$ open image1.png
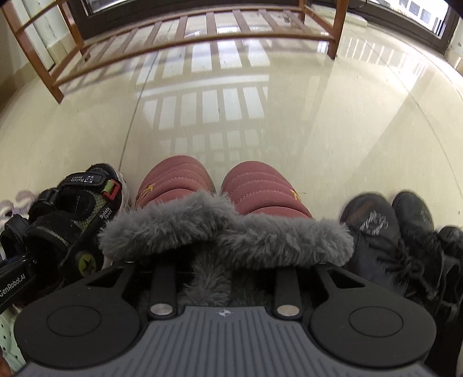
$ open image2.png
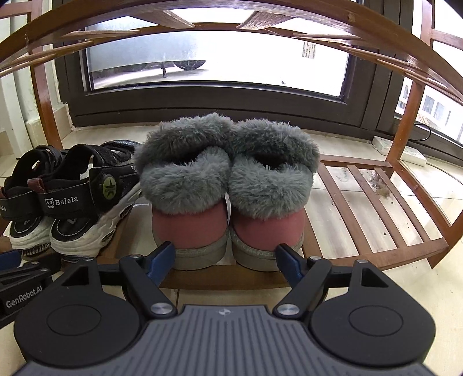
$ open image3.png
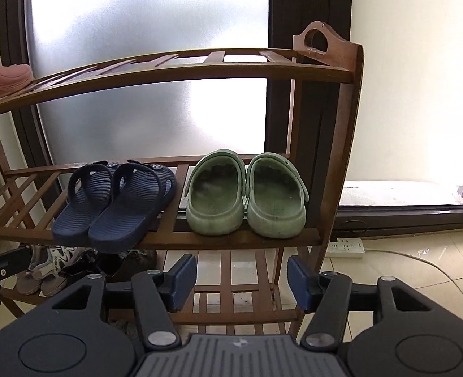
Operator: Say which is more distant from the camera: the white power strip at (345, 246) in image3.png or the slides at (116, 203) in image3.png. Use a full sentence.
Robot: Of the two, the white power strip at (345, 246) in image3.png and the slides at (116, 203) in image3.png, the farther is the white power strip.
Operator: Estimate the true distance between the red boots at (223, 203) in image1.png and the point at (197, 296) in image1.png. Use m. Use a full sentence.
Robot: The 3D distance between the red boots at (223, 203) in image1.png and the point at (197, 296) in image1.png comes to 0.041 m.
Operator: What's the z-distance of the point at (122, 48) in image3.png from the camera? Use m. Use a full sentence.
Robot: The estimated depth of the point at (122, 48) in image3.png from the camera is 0.629 m.
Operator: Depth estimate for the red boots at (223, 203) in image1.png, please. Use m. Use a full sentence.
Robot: From where the picture was taken, the red boots at (223, 203) in image1.png is about 0.094 m away.
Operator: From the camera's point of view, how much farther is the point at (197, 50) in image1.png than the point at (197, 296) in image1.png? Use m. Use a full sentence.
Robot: Along the optical axis, the point at (197, 50) in image1.png is offset behind the point at (197, 296) in image1.png by 0.329 m.
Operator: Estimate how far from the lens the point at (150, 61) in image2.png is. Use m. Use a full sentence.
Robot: The point at (150, 61) in image2.png is at a depth of 0.471 m.
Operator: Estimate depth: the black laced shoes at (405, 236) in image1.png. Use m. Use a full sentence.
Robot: The picture puts the black laced shoes at (405, 236) in image1.png at a depth of 0.178 m.
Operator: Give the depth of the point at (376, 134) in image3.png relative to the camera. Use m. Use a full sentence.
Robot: By my estimate, the point at (376, 134) in image3.png is 0.738 m from the camera.
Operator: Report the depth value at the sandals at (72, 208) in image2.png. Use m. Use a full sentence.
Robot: The sandals at (72, 208) in image2.png is at a depth of 0.151 m.
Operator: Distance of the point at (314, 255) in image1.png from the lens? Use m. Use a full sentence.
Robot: Looking through the camera, the point at (314, 255) in image1.png is about 0.080 m away.
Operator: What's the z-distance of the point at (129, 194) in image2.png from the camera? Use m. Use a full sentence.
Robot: From where the picture was taken, the point at (129, 194) in image2.png is about 0.225 m away.
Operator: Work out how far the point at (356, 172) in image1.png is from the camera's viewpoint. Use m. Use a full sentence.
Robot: The distance from the camera to the point at (356, 172) in image1.png is 0.254 m.
